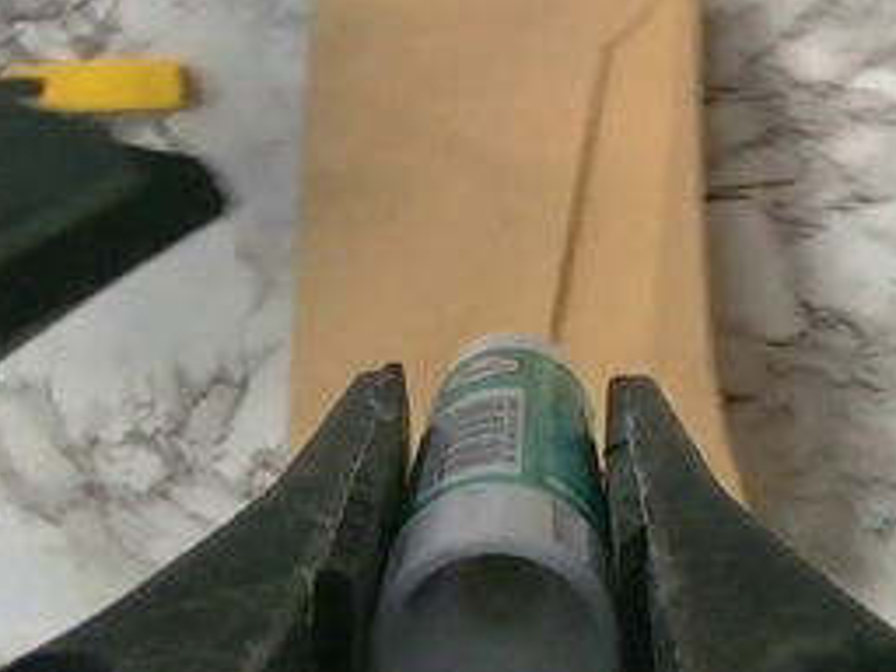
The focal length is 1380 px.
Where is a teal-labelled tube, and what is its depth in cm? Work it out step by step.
Position in the image: (495, 614)
Edges: (390, 560), (607, 560)
Size in the image = 607 − 390 = 217 px
True size ≈ 1.7 cm
Distance from the camera = focal length × true size ÷ size in the image = 1380 × 1.7 ÷ 217 = 10.8 cm
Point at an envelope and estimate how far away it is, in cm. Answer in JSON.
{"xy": [505, 131], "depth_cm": 31.6}
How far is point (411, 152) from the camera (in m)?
0.33
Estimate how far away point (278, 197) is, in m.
0.36
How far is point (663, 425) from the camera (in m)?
0.13
